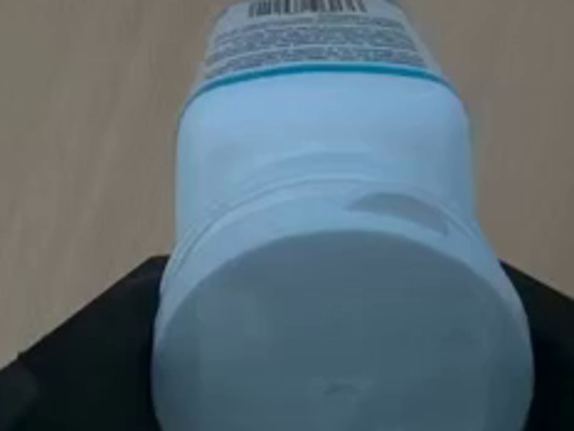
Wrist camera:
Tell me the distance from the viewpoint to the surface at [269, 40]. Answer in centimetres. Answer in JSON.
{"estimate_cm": 10.2}
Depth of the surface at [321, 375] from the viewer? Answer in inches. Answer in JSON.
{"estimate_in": 3.1}
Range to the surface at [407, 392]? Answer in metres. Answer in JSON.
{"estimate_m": 0.081}
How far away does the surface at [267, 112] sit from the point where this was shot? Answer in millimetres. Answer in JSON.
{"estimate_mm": 92}
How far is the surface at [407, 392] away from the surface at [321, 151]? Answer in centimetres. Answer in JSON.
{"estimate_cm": 2.8}
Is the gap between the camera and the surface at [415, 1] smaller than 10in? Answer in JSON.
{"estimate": true}
